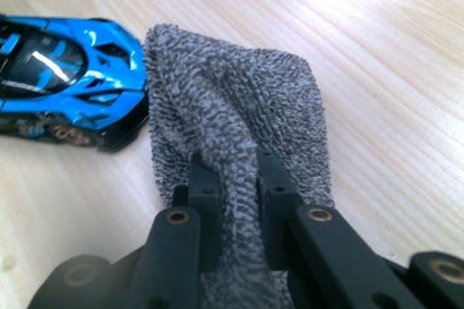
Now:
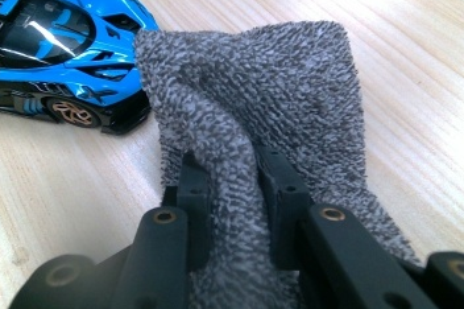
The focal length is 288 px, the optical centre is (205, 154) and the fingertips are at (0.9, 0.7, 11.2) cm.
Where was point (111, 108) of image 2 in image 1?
[105, 130]
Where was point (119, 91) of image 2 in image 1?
[111, 115]
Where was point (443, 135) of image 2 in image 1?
[392, 144]
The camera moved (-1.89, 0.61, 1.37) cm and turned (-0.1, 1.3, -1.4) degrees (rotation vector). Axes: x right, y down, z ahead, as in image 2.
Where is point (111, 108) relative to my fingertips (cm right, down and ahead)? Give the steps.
Match in image 1: (105, 130)
Lens distortion: small
With the camera's turn undone = (105, 130) rotated by (0.1, -1.3, 1.4) degrees = (98, 127)
Disparity in y = 127 - 108 = 19 px
Pixels from centre = 127 - 154 = -27 px
Depth = (focal length × move down - pixels from centre × move ahead) / disparity = (288 × 0.61 - (-27) × 1.37) / 19 = (175.68 - (-36.99)) / 19 = 212.67 / 19 = 11.2 cm
Right of the camera = (x - centre x) × depth / focal length = (111 - 205) × 11.2 / 288 = -3.7 cm
Down from the camera = (y - centre y) × depth / focal length = (108 - 154) × 11.2 / 288 = -1.8 cm
From the fingertips = (right, down, depth) - fingertips = (-3.7, -1.8, 11.2) - (0.9, 0.7, 11.2) = (-4.6, -2.5, 0.0) cm
Between the fingers? no
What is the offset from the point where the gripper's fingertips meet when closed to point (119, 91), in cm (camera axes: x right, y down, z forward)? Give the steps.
Match in image 1: (111, 115)
Lens distortion: small
With the camera's turn undone = (111, 115) rotated by (0.1, -1.3, 1.4) degrees = (105, 112)
Disparity in y = 112 - 91 = 21 px
Pixels from centre = 112 - 154 = -42 px
Depth = (focal length × move down - pixels from centre × move ahead) / disparity = (288 × 0.61 - (-42) × 1.37) / 21 = (175.68 - (-57.54)) / 21 = 233.22 / 21 = 11.1 cm
Right of the camera = (x - centre x) × depth / focal length = (119 - 205) × 11.1 / 288 = -3.3 cm
Down from the camera = (y - centre y) × depth / focal length = (91 - 154) × 11.1 / 288 = -2.4 cm
From the fingertips = (right, down, depth) - fingertips = (-3.3, -2.4, 11.1) - (0.9, 0.7, 11.2) = (-4.2, -3.1, -0.1) cm
Between the fingers? no
